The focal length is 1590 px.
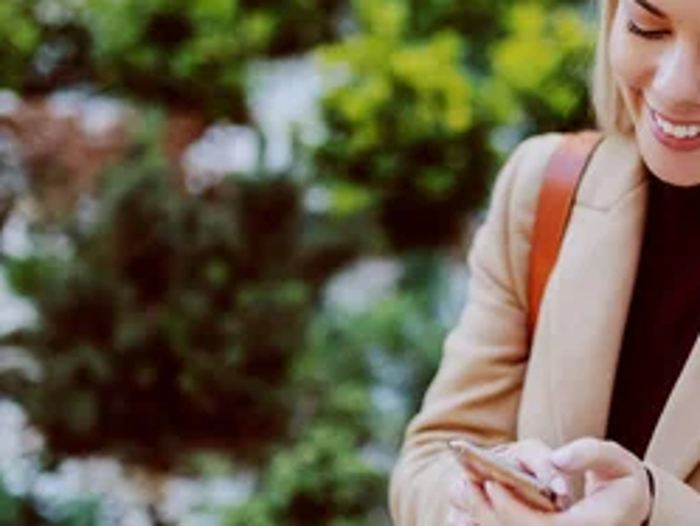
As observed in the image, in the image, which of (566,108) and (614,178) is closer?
(614,178)

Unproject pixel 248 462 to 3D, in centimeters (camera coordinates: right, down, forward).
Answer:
(-32, 63, 510)

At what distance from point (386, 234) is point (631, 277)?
14.0 feet

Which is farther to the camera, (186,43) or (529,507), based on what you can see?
(186,43)

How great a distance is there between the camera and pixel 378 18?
23.2 ft

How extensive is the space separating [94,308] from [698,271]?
3250 mm

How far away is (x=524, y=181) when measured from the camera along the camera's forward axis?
2303 mm

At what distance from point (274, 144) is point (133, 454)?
269 cm

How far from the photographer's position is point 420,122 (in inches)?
245

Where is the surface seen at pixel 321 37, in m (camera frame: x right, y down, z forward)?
(-0.15, -1.23, 8.78)

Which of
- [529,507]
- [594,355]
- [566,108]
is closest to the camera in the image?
[529,507]

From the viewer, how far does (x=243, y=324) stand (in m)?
5.08

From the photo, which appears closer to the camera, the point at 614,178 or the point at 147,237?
the point at 614,178

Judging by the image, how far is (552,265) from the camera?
7.31 feet

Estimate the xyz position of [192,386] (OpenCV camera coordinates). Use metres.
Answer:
(-0.48, 0.38, 4.94)

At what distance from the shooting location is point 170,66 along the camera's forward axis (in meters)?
7.29

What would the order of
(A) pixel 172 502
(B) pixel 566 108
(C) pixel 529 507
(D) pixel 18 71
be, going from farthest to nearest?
(D) pixel 18 71, (B) pixel 566 108, (A) pixel 172 502, (C) pixel 529 507

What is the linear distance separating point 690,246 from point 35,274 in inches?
131

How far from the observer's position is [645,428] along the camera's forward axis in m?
2.12

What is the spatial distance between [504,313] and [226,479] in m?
2.85

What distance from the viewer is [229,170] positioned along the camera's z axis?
19.1ft

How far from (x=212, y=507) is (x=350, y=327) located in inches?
39.5

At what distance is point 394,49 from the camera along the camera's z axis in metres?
6.78
